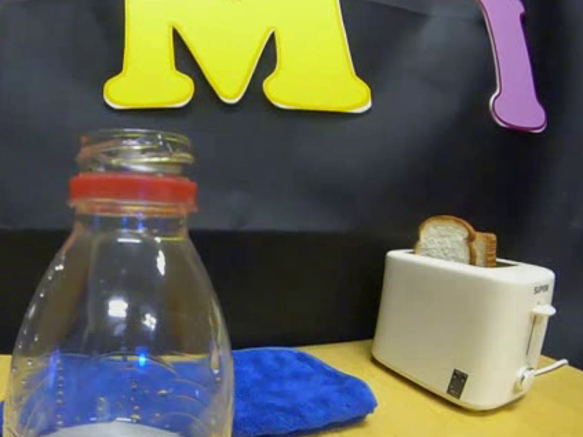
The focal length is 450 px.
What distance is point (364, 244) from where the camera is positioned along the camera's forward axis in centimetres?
56.3

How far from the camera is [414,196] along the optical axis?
0.580m

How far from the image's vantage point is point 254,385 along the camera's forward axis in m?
0.386

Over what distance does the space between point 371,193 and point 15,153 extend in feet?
1.446

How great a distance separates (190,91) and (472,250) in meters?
0.385

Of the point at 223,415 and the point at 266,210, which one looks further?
the point at 266,210

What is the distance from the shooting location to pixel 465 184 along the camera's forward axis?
60.5 cm

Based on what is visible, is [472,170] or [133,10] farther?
[472,170]

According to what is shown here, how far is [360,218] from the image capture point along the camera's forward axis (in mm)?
557

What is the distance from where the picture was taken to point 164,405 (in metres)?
0.081

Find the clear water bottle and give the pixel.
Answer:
[119,382]

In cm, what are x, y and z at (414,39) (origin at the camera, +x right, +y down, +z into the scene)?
(20.7, -29.3, 58.5)

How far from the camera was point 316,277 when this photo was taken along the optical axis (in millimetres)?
550

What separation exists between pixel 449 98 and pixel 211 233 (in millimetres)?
410

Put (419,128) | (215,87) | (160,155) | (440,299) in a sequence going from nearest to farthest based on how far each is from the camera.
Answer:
(160,155) < (440,299) < (215,87) < (419,128)

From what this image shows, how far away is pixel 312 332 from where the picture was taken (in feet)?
1.855

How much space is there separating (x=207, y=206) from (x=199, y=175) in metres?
0.041

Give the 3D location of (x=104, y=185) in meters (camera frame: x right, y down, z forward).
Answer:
(-0.039, -0.008, 0.086)
